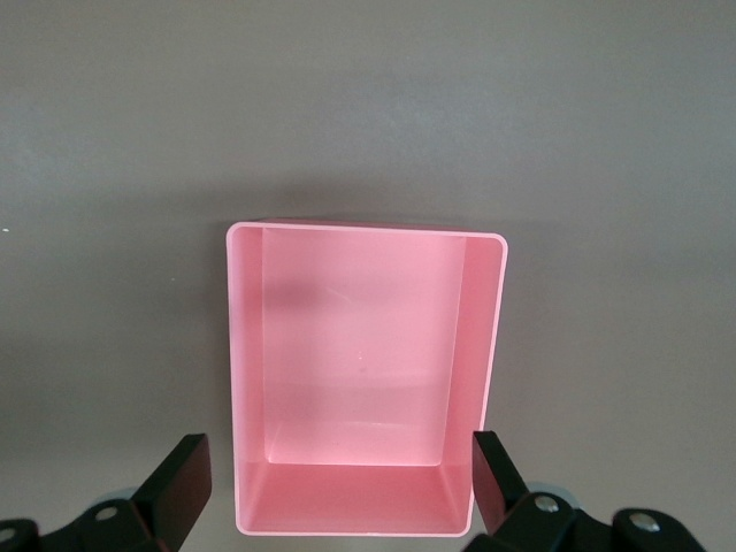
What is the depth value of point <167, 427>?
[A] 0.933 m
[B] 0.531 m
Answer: [B]
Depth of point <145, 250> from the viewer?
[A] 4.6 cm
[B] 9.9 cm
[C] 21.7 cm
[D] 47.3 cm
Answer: [D]
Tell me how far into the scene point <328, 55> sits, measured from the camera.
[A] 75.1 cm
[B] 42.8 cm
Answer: [B]
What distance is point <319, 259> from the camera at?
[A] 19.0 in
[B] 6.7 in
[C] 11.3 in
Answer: [A]
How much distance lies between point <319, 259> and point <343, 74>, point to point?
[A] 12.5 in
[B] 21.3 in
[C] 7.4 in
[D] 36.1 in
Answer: [C]
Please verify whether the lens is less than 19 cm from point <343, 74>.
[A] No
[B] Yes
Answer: [A]
